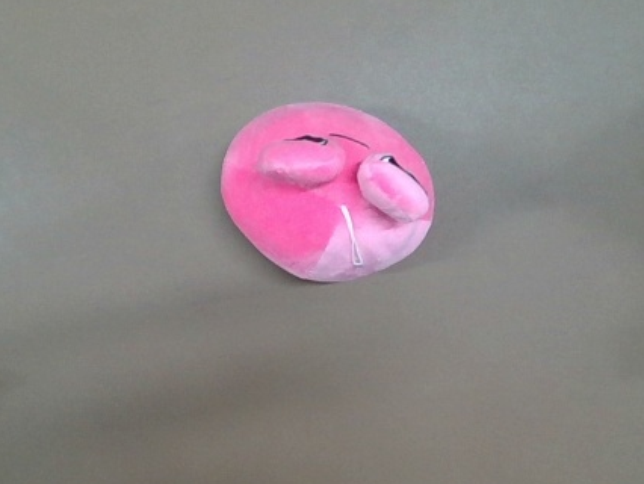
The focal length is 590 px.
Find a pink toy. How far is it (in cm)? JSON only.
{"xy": [327, 189], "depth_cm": 44.2}
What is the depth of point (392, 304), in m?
0.61
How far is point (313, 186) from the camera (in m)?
0.44
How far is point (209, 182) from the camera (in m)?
0.60
